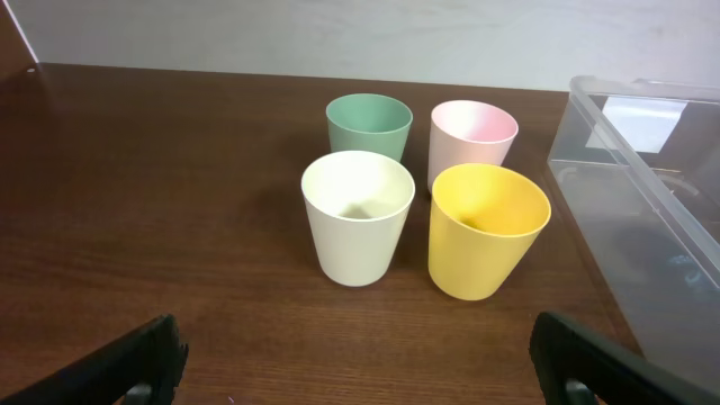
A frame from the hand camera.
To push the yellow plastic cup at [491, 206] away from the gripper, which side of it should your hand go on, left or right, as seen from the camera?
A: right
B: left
B: left

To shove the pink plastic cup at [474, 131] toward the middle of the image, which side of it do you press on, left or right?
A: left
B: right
B: right

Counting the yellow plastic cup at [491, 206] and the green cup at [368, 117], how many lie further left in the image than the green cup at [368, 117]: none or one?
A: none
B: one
A: none

